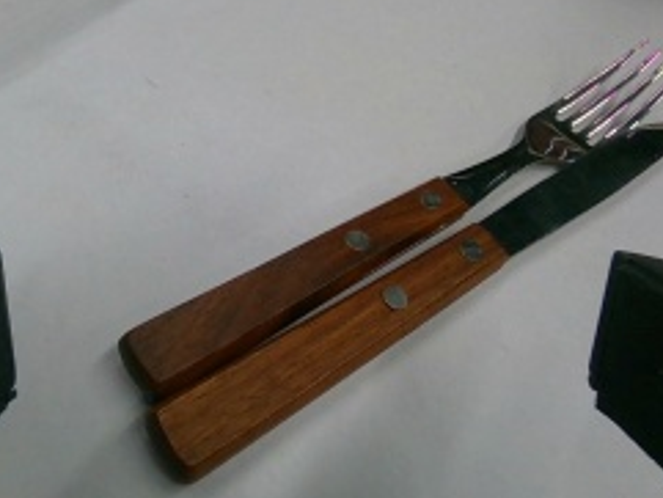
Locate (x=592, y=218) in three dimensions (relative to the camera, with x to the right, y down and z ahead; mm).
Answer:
(77, -9, 191)

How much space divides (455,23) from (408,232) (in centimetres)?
12.0

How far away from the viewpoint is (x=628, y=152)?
205 mm

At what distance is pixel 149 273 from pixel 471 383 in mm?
81

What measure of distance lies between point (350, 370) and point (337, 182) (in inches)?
2.40

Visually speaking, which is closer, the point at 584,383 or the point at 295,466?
the point at 295,466

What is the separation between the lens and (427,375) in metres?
0.145

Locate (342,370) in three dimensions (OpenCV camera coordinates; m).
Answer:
(0.002, 0.026, 0.132)

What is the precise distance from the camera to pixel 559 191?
0.186m

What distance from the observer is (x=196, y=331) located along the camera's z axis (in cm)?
12.5

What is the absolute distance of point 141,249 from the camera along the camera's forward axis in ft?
0.475

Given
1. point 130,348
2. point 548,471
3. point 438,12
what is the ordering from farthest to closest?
point 438,12
point 548,471
point 130,348

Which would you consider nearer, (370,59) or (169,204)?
(169,204)

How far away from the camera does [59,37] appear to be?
0.181m

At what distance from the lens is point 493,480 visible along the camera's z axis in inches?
5.32

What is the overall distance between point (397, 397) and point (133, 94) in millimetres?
115

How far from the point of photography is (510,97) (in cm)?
21.8

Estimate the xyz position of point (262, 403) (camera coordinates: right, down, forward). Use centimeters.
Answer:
(-1.4, 3.1, 12.1)

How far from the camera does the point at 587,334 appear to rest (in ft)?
0.541

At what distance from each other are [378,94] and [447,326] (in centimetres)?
8.6

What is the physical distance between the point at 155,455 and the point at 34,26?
0.145m

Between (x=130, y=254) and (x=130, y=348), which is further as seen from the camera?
(x=130, y=254)

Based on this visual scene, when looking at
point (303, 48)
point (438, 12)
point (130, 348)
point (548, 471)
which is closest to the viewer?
point (130, 348)
